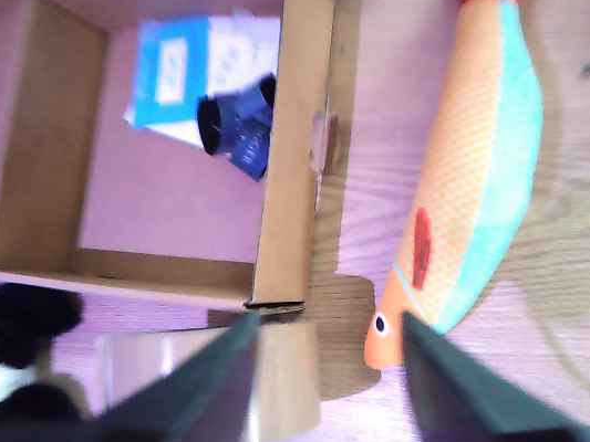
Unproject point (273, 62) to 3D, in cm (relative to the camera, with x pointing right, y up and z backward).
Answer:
(-1.4, 10.7, -34.0)

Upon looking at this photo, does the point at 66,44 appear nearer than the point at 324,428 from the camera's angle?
No

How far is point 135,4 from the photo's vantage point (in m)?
0.36

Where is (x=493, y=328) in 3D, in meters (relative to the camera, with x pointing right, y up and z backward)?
(0.104, -0.057, -0.260)

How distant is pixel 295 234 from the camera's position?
289 mm

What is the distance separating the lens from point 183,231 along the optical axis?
354 millimetres

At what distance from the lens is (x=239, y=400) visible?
0.11 m

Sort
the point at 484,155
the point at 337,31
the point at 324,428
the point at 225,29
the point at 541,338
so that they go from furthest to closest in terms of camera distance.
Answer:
the point at 225,29
the point at 337,31
the point at 324,428
the point at 541,338
the point at 484,155

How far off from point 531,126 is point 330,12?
0.514 ft

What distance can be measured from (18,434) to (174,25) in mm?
374

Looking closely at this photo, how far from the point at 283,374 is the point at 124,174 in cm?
21.9

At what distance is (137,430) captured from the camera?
0.07m

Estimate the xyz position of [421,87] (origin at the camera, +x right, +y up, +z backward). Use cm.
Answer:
(7.5, 8.0, -29.7)

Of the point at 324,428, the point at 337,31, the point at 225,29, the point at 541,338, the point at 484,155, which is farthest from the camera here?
the point at 225,29

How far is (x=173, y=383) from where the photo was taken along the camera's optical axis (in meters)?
0.09

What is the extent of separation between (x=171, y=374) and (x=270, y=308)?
177 millimetres

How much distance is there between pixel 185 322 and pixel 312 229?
0.363ft

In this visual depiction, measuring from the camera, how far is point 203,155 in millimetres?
357

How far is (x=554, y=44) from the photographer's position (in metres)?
0.27

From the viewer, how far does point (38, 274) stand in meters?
0.34

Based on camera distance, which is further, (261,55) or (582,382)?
(261,55)

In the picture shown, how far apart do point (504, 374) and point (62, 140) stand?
1.108ft

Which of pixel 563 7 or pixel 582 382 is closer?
pixel 582 382
